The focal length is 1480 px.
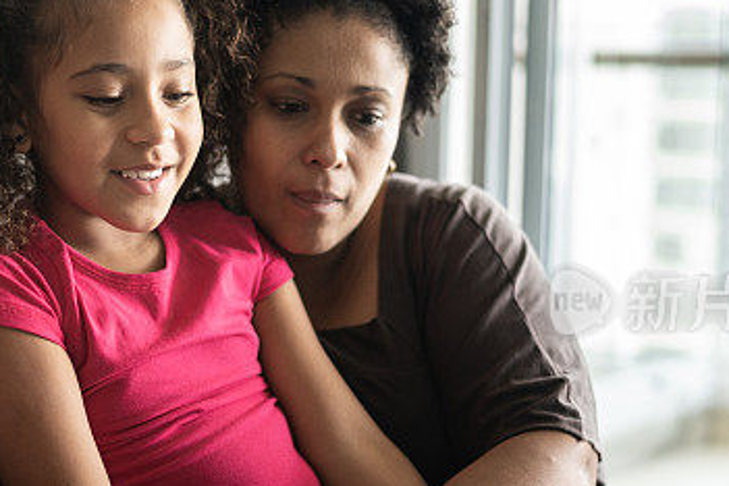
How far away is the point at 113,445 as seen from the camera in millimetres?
1311

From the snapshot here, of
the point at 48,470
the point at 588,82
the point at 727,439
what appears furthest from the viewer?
the point at 727,439

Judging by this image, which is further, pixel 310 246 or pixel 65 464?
pixel 310 246

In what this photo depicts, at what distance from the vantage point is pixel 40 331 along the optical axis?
1.26m

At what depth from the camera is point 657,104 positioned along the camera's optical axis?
3.17 m

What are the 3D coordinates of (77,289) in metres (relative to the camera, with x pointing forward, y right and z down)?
(1.32, -0.26, 0.04)

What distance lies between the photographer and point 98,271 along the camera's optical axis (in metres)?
1.36

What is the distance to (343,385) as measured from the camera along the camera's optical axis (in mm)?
1497

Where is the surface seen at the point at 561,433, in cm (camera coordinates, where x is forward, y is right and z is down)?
(150, 19, 19)

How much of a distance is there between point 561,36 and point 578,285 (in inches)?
20.8

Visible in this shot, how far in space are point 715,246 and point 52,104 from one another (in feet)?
7.13

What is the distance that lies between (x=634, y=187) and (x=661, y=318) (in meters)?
0.34

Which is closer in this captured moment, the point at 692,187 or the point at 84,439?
the point at 84,439

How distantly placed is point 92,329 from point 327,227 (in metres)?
0.32

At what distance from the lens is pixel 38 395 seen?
4.00 ft

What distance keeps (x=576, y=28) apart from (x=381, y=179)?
4.34ft

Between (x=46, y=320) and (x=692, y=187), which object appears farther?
(x=692, y=187)

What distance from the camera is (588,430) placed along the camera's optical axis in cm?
153

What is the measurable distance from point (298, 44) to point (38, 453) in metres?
0.54

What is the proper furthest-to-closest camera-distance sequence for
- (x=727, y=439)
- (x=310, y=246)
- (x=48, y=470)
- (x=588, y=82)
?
(x=727, y=439) > (x=588, y=82) > (x=310, y=246) > (x=48, y=470)

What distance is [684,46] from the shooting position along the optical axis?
3167mm

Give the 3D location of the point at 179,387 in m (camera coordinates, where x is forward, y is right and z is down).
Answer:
(1.35, -0.17, 0.13)

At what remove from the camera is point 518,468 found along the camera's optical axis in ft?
4.76
